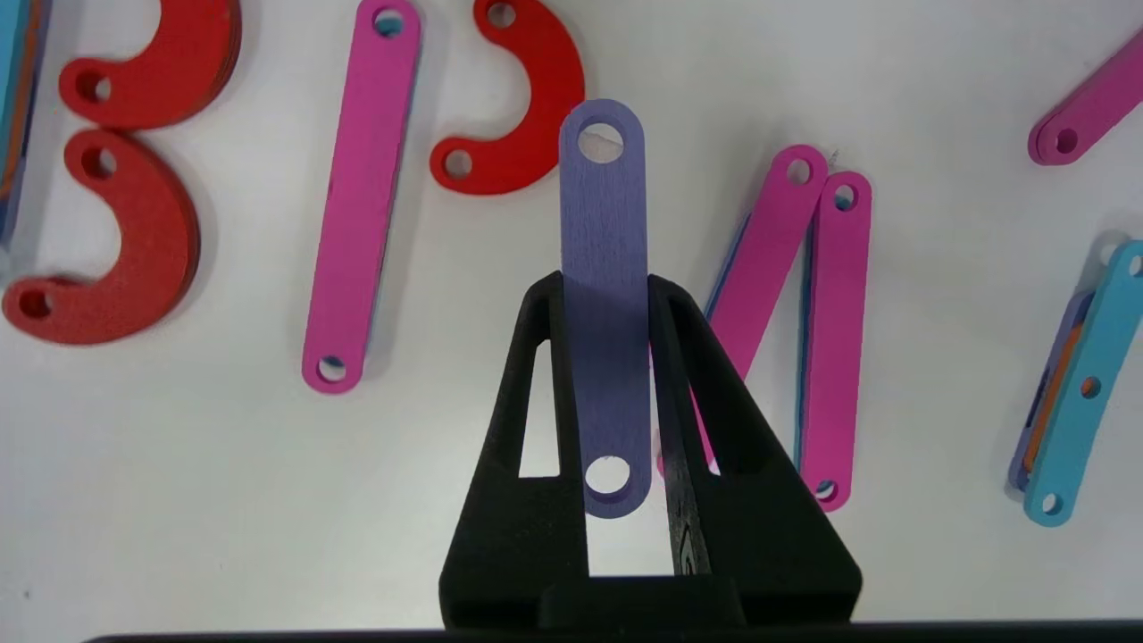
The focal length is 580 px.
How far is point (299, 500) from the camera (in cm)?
21.0
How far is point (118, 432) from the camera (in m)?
0.199
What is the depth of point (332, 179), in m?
0.186
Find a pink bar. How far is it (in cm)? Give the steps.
Pixel: (382, 54)
Edge pixels: (329, 190), (392, 201)
Apparent span = √((392 − 329)² + (201 − 190)²) = 64 px
Real span ≈ 2.1 cm
Depth = focal length × real span ÷ apparent span = 580 × 2.1 ÷ 64 = 19.0 cm
